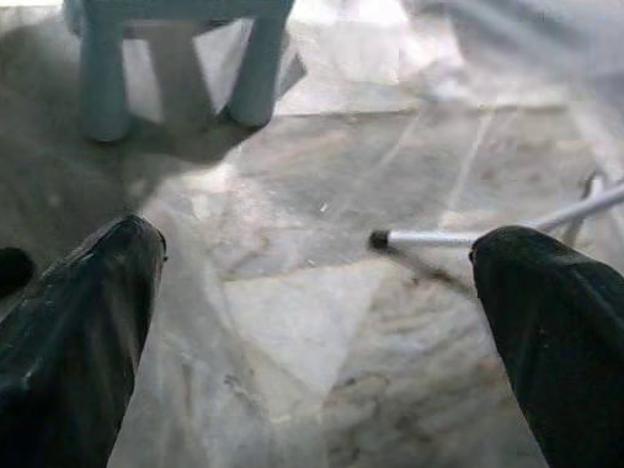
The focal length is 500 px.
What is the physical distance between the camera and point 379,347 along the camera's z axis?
0.84 metres

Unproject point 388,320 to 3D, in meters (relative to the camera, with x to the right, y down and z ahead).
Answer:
(0.128, 0.147, 0.860)

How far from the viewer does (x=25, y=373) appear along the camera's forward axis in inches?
2.19

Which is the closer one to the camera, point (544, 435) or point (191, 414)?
point (544, 435)

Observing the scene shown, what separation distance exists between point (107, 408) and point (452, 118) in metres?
1.09

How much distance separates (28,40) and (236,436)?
0.76 meters

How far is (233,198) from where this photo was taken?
0.85 metres

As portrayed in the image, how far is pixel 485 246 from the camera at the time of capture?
0.336 feet

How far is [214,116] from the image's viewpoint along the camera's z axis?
904mm

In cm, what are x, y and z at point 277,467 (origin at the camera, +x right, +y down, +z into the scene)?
(-5.0, 33.6, 71.8)

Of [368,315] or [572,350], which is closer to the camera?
[572,350]

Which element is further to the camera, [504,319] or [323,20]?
[323,20]

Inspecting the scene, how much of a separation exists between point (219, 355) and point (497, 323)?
697 mm

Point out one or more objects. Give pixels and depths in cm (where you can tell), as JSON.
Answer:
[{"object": "small blue stool", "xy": [182, 4]}, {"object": "marble floor", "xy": [294, 351], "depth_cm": 78.9}]

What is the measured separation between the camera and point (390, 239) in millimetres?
877

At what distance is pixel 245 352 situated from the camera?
2.503ft

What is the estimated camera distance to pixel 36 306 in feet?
0.21

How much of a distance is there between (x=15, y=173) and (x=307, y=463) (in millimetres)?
642
